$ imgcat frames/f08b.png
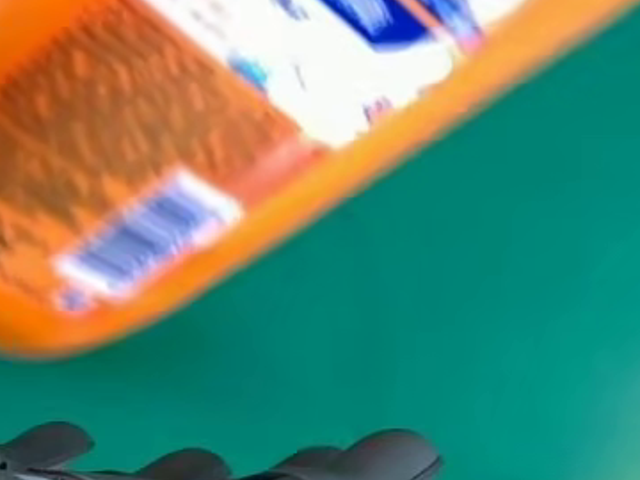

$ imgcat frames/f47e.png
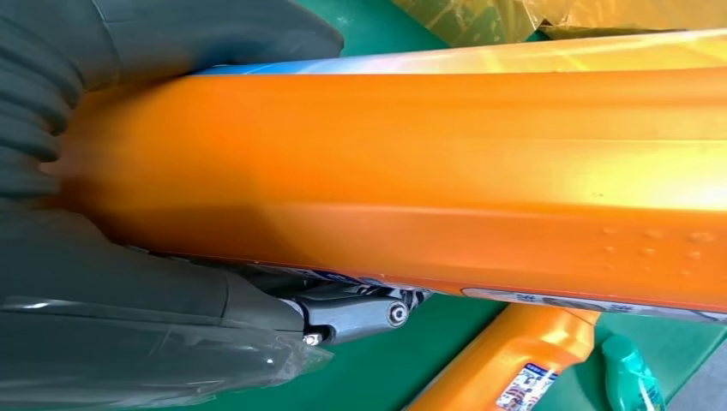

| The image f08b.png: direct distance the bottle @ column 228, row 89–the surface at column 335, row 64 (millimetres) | 16 |
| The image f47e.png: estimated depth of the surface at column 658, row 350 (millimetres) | 334 |
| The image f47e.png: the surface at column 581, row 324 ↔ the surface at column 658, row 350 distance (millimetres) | 176 |
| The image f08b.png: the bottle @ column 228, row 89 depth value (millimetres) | 116 |
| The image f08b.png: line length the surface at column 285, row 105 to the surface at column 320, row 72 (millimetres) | 7 |
